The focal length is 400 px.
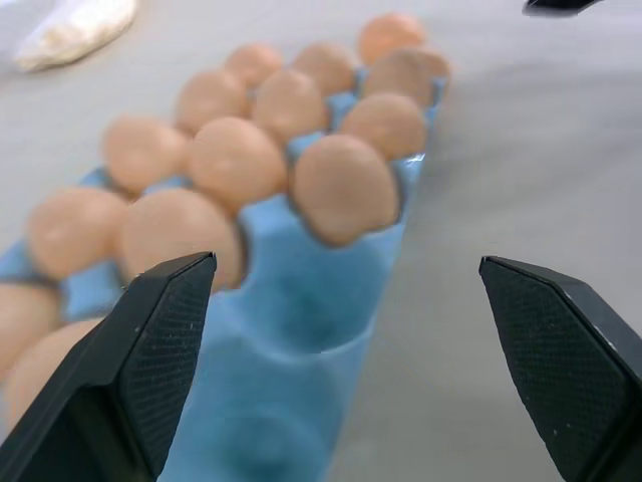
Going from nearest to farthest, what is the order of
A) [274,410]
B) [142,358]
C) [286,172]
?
[142,358]
[274,410]
[286,172]

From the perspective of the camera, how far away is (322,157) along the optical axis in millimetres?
148

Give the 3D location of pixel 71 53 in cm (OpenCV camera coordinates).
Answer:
(-24.6, -18.7, 38.6)

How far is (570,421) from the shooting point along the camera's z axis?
0.221ft

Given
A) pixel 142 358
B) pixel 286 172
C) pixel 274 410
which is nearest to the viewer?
pixel 142 358

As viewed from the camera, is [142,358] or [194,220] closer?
[142,358]

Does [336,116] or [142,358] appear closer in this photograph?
[142,358]

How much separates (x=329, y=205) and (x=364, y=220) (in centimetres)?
1.4

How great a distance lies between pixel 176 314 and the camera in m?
0.076

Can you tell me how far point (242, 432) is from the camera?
0.381 ft

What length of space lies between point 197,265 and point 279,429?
5.9cm

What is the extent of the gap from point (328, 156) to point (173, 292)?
9.0cm

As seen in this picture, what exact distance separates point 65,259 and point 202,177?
0.057 m

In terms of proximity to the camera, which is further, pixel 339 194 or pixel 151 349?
pixel 339 194

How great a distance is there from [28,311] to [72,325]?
2.8cm

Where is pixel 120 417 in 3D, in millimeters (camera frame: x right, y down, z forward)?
(-29, 26, 57)

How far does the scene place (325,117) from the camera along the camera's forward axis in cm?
20.4

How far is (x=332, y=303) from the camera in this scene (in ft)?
0.474

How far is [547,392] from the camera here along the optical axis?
2.91 inches

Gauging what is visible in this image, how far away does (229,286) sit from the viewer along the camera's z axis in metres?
0.137

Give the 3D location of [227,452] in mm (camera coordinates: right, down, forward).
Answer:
(-27, 60, 112)

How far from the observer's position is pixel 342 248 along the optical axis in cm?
14.4
